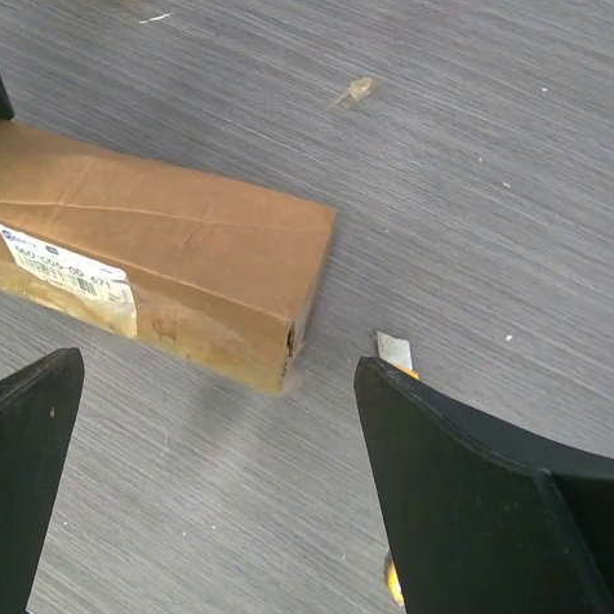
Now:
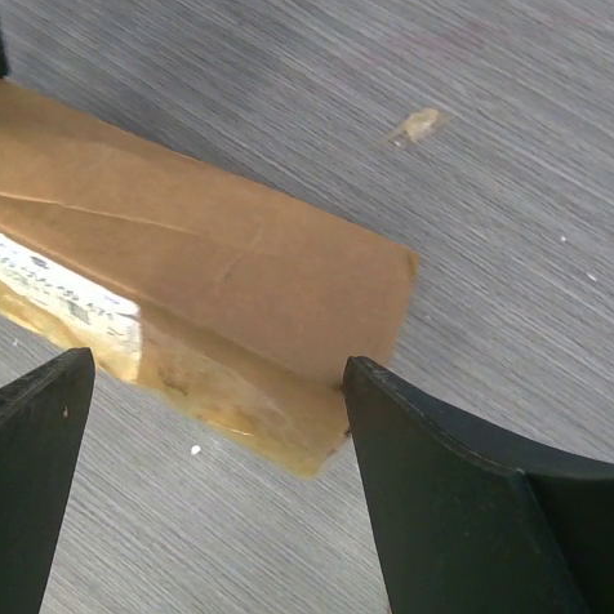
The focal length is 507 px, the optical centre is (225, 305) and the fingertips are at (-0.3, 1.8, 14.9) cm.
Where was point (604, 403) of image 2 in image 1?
[531, 279]
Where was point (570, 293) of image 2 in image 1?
[492, 198]
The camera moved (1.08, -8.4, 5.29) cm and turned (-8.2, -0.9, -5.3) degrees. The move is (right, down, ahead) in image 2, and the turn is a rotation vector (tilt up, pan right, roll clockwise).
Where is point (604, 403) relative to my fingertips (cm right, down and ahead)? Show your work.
In image 1: (531, 279)
Lens distortion: small
Corrected for the turn = (531, 279) rotated by (8.2, 0.9, 5.3) degrees = (551, 234)
Disparity in y = 234 - 403 = -169 px
Pixels from centre = 234 - 305 = -71 px
Depth = (focal length * move down - pixels from centre * move ahead) / disparity = (507 * (-8.4) - (-71) * 5.29) / (-169) = (-4258.8 - (-375.59)) / (-169) = -3883.21 / (-169) = 23.0 cm
Right of the camera ≈ 17.5 cm
Down from the camera ≈ 4.5 cm
Offset = (right, down, depth) - fingertips = (17.5, 4.5, 23.0) - (-0.3, 1.8, 14.9) = (17.8, 2.7, 8.1) cm
If I closed now, would that point be between the fingertips? no
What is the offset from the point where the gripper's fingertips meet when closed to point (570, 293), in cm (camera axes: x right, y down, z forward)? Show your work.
In image 1: (492, 198)
Lens distortion: small
Corrected for the turn = (492, 198) rotated by (8.2, 0.9, 5.3) degrees = (525, 145)
Disparity in y = 145 - 293 = -148 px
Pixels from centre = 145 - 305 = -160 px
Depth = (focal length * move down - pixels from centre * move ahead) / disparity = (507 * (-8.4) - (-160) * 5.29) / (-148) = (-4258.8 - (-846.4)) / (-148) = -3412.4 / (-148) = 23.1 cm
Right of the camera ≈ 16.0 cm
Down from the camera ≈ -0.5 cm
Offset = (right, down, depth) - fingertips = (16.0, -0.5, 23.1) - (-0.3, 1.8, 14.9) = (16.3, -2.3, 8.2) cm
If I closed now, would that point be between the fingertips? no
